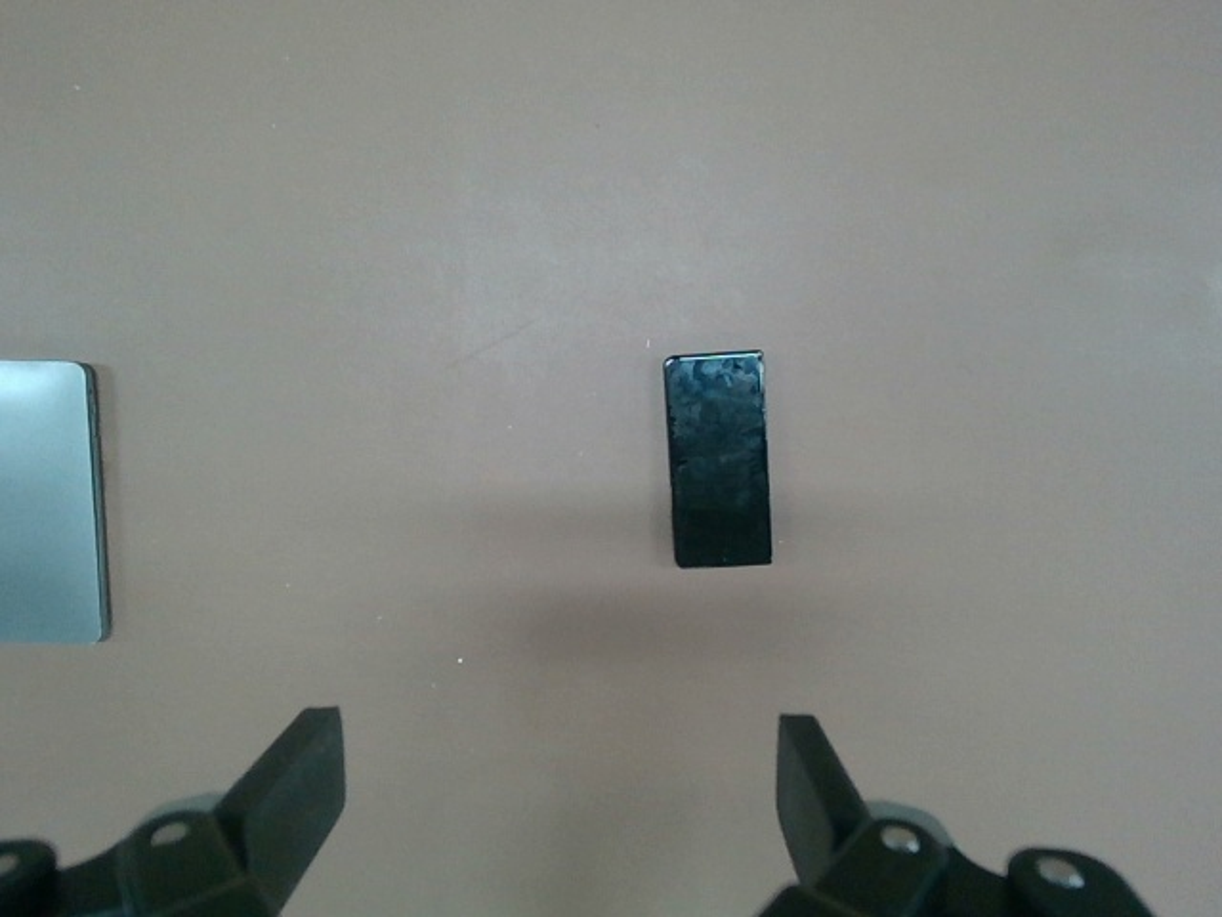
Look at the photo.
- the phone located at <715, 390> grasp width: 2.7 inches.
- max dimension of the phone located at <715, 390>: 6.1 inches.
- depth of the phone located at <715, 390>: 21.1 inches.
